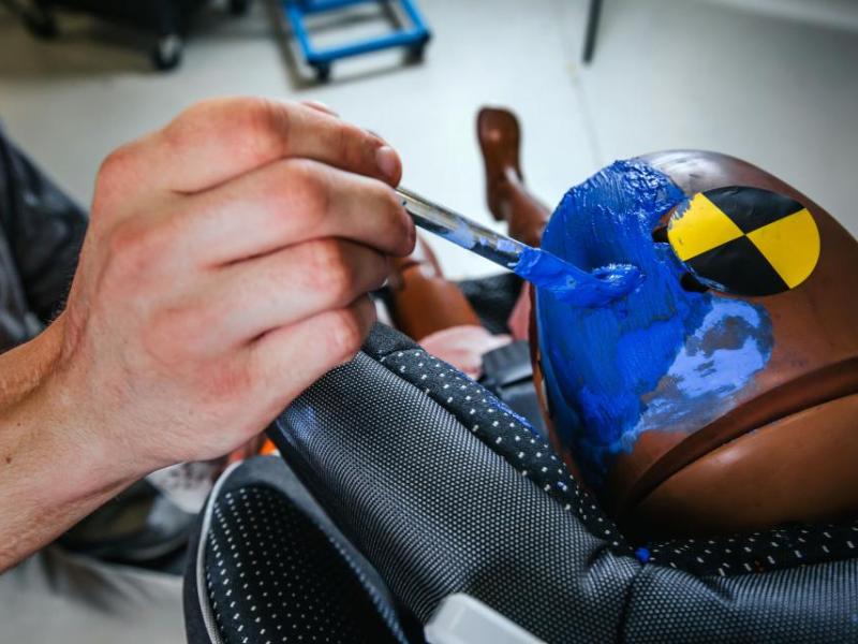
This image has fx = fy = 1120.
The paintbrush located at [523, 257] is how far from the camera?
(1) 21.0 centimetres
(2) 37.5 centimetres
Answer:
(2) 37.5 centimetres
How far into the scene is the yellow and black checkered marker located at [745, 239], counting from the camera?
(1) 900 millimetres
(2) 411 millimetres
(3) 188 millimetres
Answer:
(2) 411 millimetres
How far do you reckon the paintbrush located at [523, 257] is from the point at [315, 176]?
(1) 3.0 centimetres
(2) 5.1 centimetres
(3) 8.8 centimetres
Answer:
(3) 8.8 centimetres
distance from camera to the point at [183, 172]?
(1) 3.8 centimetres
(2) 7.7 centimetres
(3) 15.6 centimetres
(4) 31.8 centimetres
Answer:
(4) 31.8 centimetres
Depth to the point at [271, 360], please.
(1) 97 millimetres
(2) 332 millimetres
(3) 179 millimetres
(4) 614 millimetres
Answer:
(2) 332 millimetres
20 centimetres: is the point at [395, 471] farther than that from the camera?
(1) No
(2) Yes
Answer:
(2) Yes
